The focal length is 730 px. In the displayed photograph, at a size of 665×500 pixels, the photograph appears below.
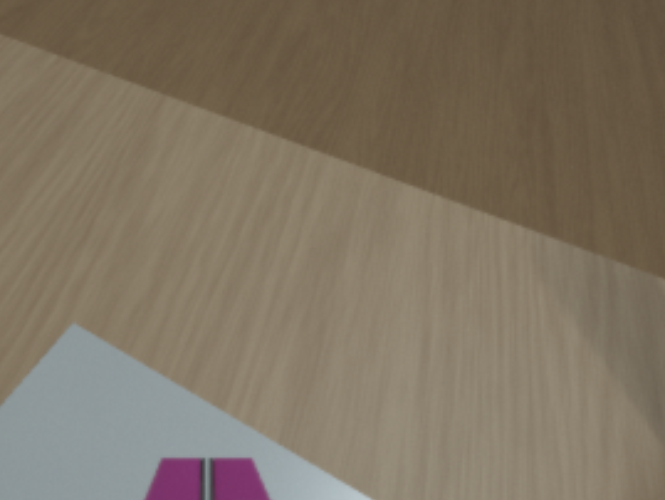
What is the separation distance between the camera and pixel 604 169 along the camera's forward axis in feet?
6.792

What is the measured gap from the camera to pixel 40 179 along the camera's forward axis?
0.346 meters

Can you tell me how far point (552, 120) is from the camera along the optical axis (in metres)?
2.166

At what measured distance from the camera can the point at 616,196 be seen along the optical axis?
200.0 centimetres

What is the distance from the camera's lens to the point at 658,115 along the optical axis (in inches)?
93.29

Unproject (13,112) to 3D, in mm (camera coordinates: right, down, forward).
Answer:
(-172, -74, 370)

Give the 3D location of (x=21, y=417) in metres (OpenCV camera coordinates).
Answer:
(-0.118, 0.064, 0.266)

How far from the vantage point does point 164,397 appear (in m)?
0.292

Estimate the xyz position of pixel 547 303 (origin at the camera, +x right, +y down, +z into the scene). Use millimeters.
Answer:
(108, 27, 405)

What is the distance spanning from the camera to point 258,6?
2.116 metres

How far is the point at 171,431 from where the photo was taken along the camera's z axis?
0.932ft

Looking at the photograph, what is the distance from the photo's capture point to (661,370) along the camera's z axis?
1.309ft
